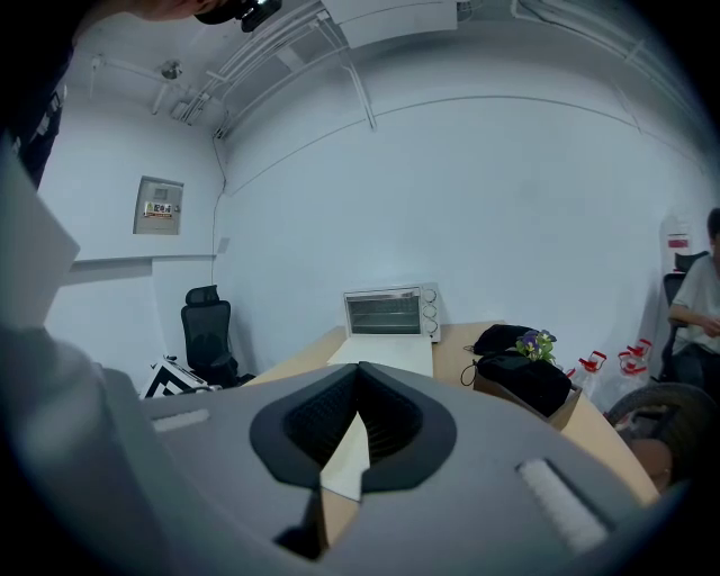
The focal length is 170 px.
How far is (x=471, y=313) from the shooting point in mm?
808

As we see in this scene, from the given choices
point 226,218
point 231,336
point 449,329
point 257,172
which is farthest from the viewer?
point 231,336

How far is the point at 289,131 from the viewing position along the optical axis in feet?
3.679

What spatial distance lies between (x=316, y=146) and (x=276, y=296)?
1.200 metres

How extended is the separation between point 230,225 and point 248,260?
526mm

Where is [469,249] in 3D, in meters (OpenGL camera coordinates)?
(0.567, 0.172, -0.783)

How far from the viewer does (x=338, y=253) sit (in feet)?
3.455

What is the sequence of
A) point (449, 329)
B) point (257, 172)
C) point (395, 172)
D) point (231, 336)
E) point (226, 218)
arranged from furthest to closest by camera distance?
point (231, 336)
point (226, 218)
point (257, 172)
point (395, 172)
point (449, 329)

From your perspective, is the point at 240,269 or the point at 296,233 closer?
the point at 296,233

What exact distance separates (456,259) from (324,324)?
915 mm

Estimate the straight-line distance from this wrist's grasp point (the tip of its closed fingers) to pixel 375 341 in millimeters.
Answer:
567

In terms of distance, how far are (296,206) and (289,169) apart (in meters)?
0.351

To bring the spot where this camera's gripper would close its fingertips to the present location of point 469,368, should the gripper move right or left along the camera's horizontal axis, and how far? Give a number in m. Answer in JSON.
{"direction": "right", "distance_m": 0.351}

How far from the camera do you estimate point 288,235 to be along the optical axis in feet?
3.903

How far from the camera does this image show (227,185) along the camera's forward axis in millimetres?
1482

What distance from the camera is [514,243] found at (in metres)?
0.690

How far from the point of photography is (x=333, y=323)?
1.117 meters

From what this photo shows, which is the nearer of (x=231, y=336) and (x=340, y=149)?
(x=340, y=149)

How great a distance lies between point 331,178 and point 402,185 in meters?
0.477

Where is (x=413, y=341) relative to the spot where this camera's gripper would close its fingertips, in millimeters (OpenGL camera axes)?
(208, -170, -499)

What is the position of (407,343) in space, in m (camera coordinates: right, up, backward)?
(0.175, -0.225, -0.591)

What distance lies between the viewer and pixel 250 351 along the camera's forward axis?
5.047ft

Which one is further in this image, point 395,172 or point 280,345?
point 280,345

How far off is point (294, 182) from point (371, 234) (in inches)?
29.96

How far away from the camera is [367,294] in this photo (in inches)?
27.97

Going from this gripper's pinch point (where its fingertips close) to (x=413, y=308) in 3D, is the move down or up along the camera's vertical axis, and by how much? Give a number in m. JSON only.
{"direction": "down", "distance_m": 0.054}

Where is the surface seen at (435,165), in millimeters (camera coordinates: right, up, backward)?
(422, 648, -792)
